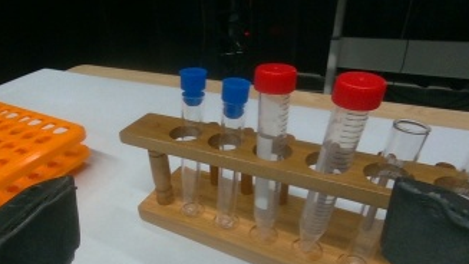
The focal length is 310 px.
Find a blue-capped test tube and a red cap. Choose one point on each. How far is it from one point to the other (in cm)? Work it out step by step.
Blue-capped test tube: pixel (234, 93), depth ≈ 17.2 cm
Red cap: pixel (274, 81), depth ≈ 15.3 cm
Difference across the image ≈ 1.8 cm
Depth difference = 17.2 − 15.3 = 1.9 cm
Distance = √(difference across the image² + depth difference²) = √(1.8² + 1.9²) = 2.6 cm
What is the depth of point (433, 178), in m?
0.149
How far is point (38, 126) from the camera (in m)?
0.327
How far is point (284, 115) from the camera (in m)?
0.166
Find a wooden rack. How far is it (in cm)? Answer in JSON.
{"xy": [152, 134], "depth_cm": 21.1}
